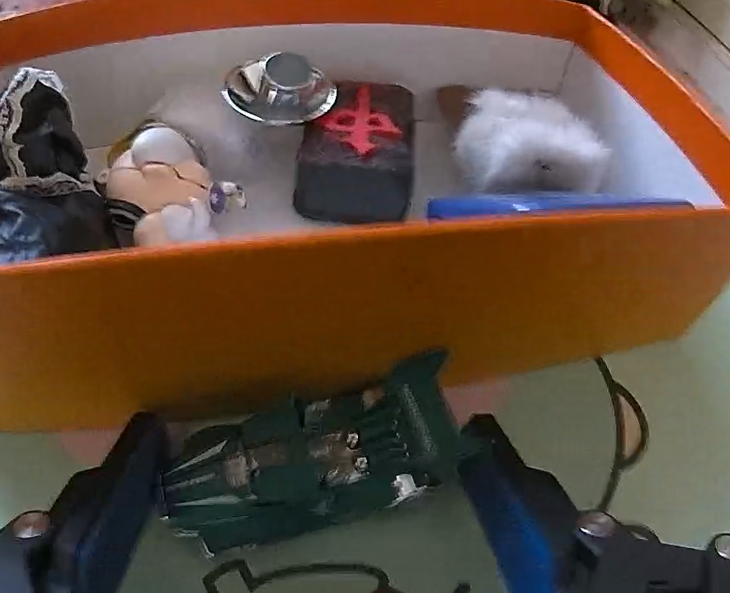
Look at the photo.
- Compute the norm of the vector from point (62, 200) to point (669, 477).
a. 0.087 m b. 0.194 m c. 0.130 m
- b.
- Judging from the image, how far is point (263, 443) from point (586, 581)?
a. 0.043 m b. 0.072 m
- b.
- Estimate depth: point (489, 36).
a. 0.074 m b. 0.116 m c. 0.183 m d. 0.289 m
- c.
- How far is point (489, 36) to point (459, 463)?
a. 0.162 m b. 0.091 m c. 0.029 m d. 0.051 m
- a.
- What's the distance to point (586, 581) from the camera position?
a. 0.101 m b. 0.044 m c. 0.067 m d. 0.154 m
- c.
- At what distance from the camera does point (62, 200) appear?
a. 0.116 m b. 0.056 m
- a.
- What depth would a depth sensor at the camera report for point (263, 443)?
a. 0.061 m b. 0.106 m
- b.
- How much distance separates the camera from point (459, 463)?
a. 0.069 m b. 0.113 m c. 0.184 m d. 0.302 m
- b.
